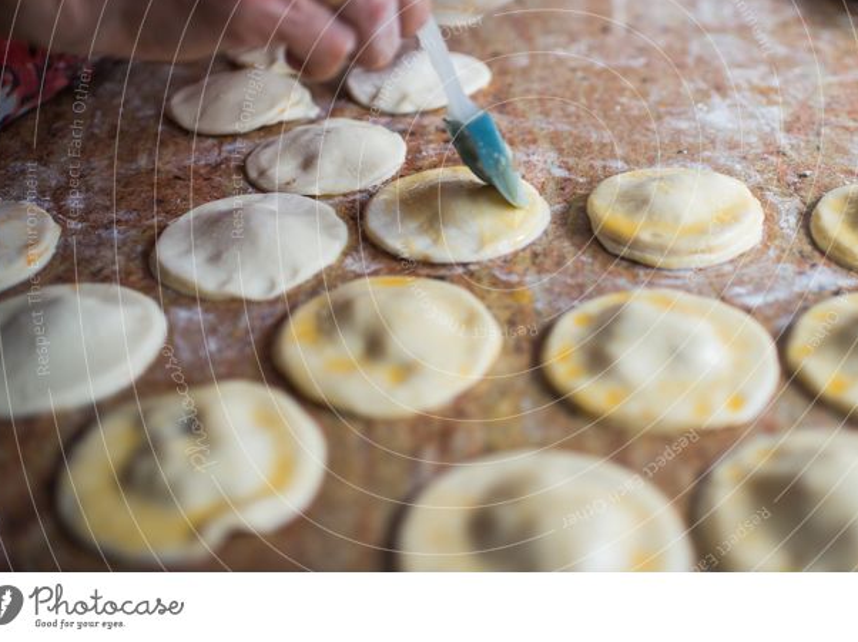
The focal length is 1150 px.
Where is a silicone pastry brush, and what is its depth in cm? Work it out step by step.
Position in the image: (472, 124)
Endpoints: (422, 26), (515, 205)
Size in pixels = sqrt((515 - 422)^2 + (205 - 26)^2) = 202 px
Actual size ≈ 8.4 cm
Depth = focal length * actual size / size in pixels = 1150 * 8.4 / 202 = 47.8 cm
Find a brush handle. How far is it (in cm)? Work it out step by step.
Position in the image: (445, 71)
Endpoints: (426, 20), (466, 120)
Size in pixels = sqrt((466 - 426)^2 + (120 - 20)^2) = 108 px
Actual size ≈ 4.4 cm
Depth = focal length * actual size / size in pixels = 1150 * 4.4 / 108 = 46.9 cm
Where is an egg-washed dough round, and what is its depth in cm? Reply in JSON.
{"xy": [837, 510], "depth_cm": 38.6}
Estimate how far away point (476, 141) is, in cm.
48.1
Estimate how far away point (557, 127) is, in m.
0.58
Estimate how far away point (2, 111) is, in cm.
55.8
